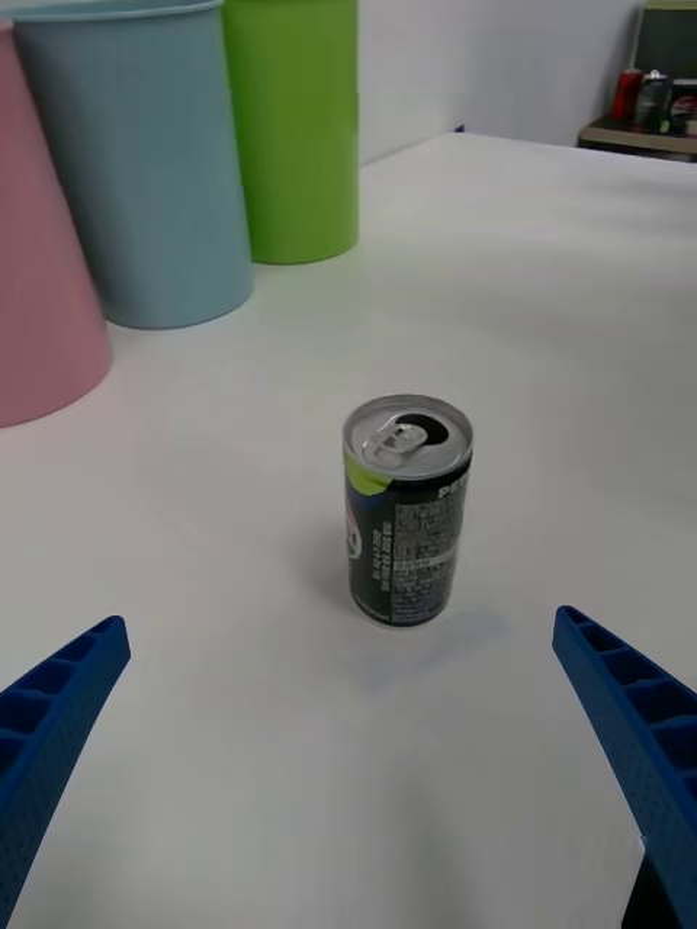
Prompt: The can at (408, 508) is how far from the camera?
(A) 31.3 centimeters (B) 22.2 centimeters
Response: B

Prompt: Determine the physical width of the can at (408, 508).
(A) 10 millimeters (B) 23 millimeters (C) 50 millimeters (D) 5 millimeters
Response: C

